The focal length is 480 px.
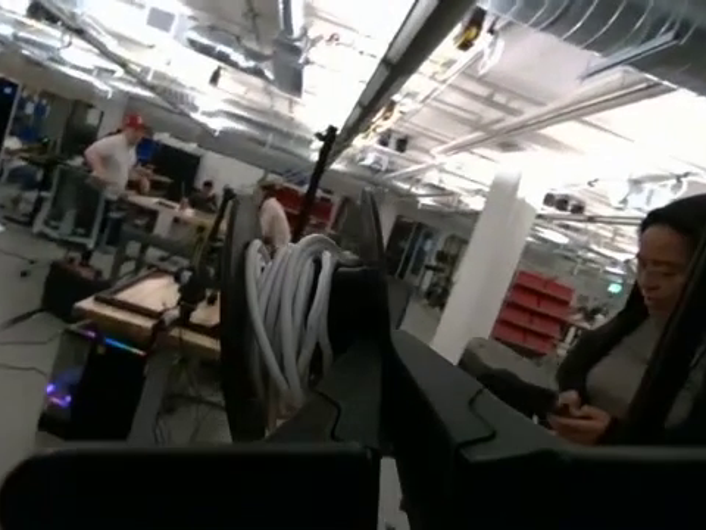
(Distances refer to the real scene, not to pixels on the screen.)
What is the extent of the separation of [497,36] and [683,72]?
1.165m

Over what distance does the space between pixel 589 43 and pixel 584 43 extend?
0.072 feet

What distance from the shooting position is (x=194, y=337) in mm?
2078

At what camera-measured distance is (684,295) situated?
24.10 inches

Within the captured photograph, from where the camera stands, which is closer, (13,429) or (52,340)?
(13,429)

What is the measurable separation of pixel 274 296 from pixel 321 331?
15mm

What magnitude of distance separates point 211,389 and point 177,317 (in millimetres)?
1175

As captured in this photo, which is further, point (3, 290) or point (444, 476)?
point (3, 290)

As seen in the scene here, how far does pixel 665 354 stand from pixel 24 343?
3.521m

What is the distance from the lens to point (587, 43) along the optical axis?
2.608 m

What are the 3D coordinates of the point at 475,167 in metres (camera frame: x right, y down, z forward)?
(1.401, -1.119, 5.508)

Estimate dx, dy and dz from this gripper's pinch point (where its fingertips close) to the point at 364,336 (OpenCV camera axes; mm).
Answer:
(-4, -5, -9)

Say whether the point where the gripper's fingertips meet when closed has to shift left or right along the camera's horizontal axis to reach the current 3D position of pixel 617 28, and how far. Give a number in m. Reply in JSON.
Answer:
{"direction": "right", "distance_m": 1.346}

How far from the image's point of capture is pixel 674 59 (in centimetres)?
256.8

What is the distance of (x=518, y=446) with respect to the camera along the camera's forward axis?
57 millimetres

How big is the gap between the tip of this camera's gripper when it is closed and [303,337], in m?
0.019

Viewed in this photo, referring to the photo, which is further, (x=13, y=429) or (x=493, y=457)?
(x=13, y=429)

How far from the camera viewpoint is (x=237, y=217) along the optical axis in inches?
4.91

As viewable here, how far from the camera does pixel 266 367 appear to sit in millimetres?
110

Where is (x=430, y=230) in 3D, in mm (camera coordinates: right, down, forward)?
(891, -400, 5579)

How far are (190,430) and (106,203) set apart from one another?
2627 mm

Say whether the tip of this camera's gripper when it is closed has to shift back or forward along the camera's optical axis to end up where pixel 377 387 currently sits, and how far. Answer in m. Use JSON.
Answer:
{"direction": "back", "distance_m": 0.034}

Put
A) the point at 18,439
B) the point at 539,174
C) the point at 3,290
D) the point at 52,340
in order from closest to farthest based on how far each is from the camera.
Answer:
the point at 18,439 < the point at 52,340 < the point at 3,290 < the point at 539,174

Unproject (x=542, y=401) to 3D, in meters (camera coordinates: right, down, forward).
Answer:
(0.116, 0.084, 0.294)

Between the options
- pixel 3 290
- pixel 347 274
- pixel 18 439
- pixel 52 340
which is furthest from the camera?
pixel 3 290

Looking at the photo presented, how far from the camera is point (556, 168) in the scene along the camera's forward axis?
490.3cm

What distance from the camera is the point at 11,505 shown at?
0.115 ft
